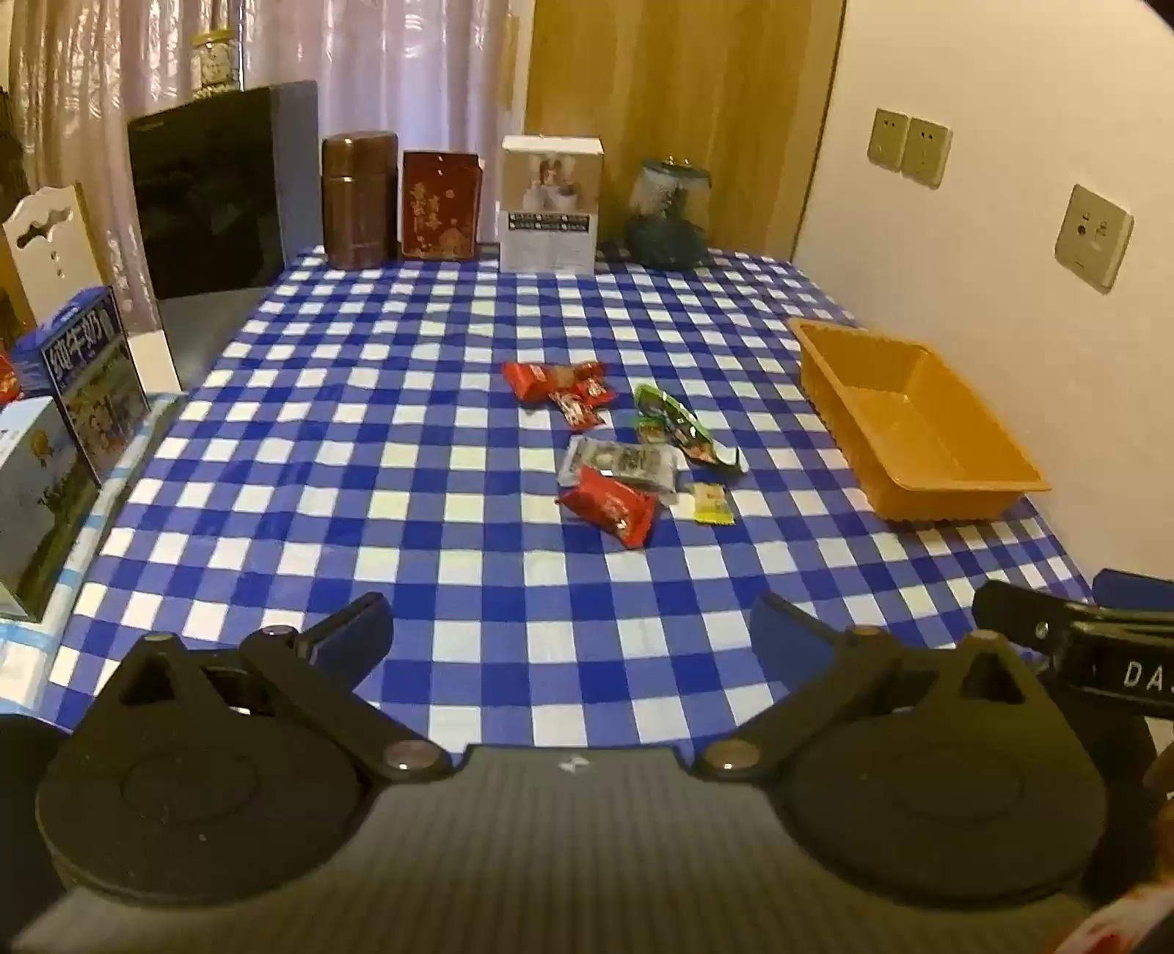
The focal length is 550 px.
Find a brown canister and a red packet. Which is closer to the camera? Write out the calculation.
Brown canister: pixel (360, 164), depth ≈ 61.0 cm
Red packet: pixel (605, 501), depth ≈ 36.3 cm
Depths: 36.3 < 61.0
Answer: red packet
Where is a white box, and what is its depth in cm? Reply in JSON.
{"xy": [552, 177], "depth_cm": 63.8}
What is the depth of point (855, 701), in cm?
6.8
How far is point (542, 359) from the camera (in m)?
0.551
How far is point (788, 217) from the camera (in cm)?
84.9
